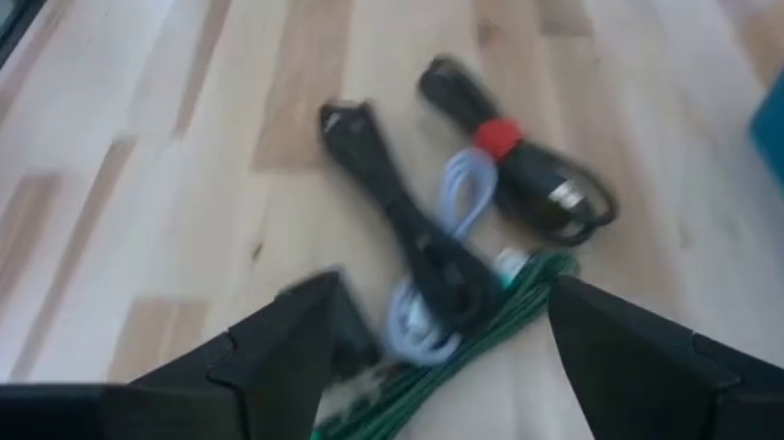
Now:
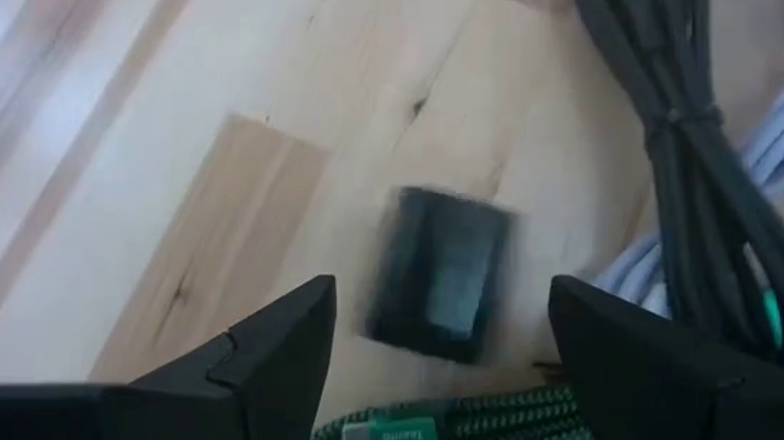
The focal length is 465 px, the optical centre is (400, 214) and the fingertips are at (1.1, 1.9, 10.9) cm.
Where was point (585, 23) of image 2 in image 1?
[339, 169]
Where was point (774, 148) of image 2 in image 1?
[447, 202]
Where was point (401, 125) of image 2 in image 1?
[249, 267]
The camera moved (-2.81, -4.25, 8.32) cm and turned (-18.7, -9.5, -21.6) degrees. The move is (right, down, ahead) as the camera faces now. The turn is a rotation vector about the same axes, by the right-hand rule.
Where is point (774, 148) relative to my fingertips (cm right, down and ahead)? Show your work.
Same point in image 1: (447, 202)
Lens distortion: small
Without the rotation = (447, 202) rotated by (18.7, 9.5, 21.6) degrees = (562, 80)
Parallax in x = 562 - 774 = -212 px
Pixels from centre = 562 - 400 = 162 px
Depth = (focal length * move right - pixels from centre * move ahead) / parallax = (465 * (-2.81) - 162 * 8.32) / (-212) = (-1306.65 - 1347.84) / (-212) = -2654.49 / (-212) = 12.5 cm
Right of the camera = (x - centre x) * depth / focal length = (774 - 400) * 12.5 / 465 = 10.1 cm
Down from the camera = (y - centre y) * depth / focal length = (148 - 214) * 12.5 / 465 = -1.8 cm
Offset = (right, down, depth) - fingertips = (10.1, -1.8, 12.5) - (1.1, 1.9, 10.9) = (9.0, -3.7, 1.6) cm
Between the fingers? no
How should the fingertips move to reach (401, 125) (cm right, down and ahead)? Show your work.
Same point in image 1: (249, 267)
Lens distortion: small
Without the rotation = (249, 267) rotated by (18.7, 9.5, 21.6) degrees = (346, 72)
Parallax in x = 346 - 401 = -55 px
Pixels from centre = 346 - 400 = -54 px
Depth = (focal length * move right - pixels from centre * move ahead) / parallax = (465 * (-2.81) - (-54) * 8.32) / (-55) = (-1306.65 - (-449.28)) / (-55) = -857.37 / (-55) = 15.6 cm
Right of the camera = (x - centre x) * depth / focal length = (401 - 400) * 15.6 / 465 = 0.0 cm
Down from the camera = (y - centre y) * depth / focal length = (125 - 214) * 15.6 / 465 = -3.0 cm
Offset = (right, down, depth) - fingertips = (0.0, -3.0, 15.6) - (1.1, 1.9, 10.9) = (-1.1, -4.9, 4.7) cm
Between the fingers? no
